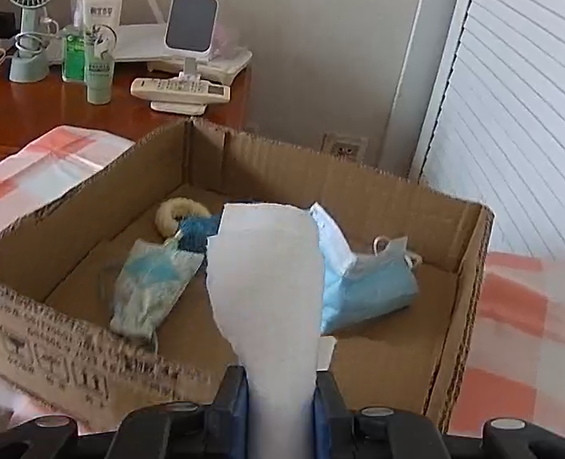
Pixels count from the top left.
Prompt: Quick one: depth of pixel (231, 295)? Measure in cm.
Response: 14.0

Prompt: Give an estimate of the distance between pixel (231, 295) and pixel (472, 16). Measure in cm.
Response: 89.7

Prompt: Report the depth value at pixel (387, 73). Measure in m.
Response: 1.061

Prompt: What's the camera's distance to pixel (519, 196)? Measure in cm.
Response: 70.0

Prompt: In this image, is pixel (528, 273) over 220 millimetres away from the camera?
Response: Yes.

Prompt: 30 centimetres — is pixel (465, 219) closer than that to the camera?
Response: No.

